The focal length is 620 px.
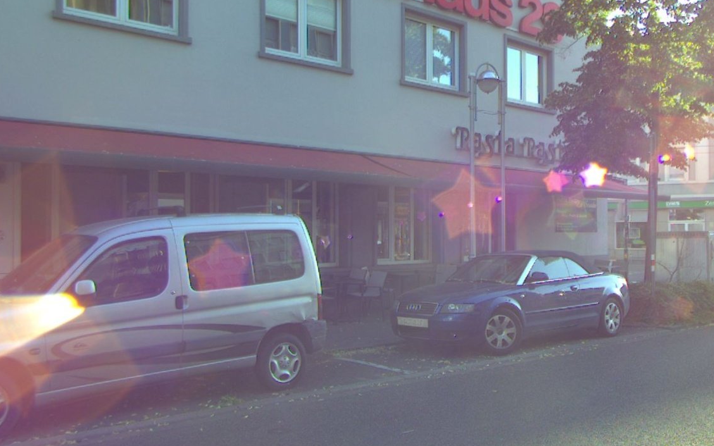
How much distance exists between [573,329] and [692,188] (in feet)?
112

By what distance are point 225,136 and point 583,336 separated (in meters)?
6.69

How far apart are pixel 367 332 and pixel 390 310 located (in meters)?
1.27

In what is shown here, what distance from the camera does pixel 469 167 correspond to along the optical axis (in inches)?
539

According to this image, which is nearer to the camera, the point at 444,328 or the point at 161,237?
the point at 161,237

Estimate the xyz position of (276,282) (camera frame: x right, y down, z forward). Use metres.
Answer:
(-0.82, 0.59, 6.45)

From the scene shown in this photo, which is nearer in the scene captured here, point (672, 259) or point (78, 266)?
point (78, 266)

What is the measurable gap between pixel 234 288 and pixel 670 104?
10.3 meters

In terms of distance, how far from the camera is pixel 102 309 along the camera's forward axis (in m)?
5.29

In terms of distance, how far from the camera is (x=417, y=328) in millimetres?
8382

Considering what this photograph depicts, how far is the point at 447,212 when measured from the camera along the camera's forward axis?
1417cm

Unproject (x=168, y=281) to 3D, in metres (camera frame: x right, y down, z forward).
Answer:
(-1.70, 0.51, 5.69)

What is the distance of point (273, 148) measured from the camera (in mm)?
10878

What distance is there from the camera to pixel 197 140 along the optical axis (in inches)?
397

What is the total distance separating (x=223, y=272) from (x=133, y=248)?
3.03 ft

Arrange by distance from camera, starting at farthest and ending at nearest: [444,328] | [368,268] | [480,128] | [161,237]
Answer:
[480,128], [368,268], [444,328], [161,237]

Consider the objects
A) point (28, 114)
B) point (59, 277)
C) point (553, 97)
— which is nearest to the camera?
point (59, 277)

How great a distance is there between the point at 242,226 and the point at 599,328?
20.8ft

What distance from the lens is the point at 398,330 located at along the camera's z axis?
27.9 ft

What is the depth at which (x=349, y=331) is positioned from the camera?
31.9 feet

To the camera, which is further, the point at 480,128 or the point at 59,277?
the point at 480,128

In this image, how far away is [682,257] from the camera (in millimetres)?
13958

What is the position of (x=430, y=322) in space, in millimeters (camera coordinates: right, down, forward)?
(962, 1269, 8173)
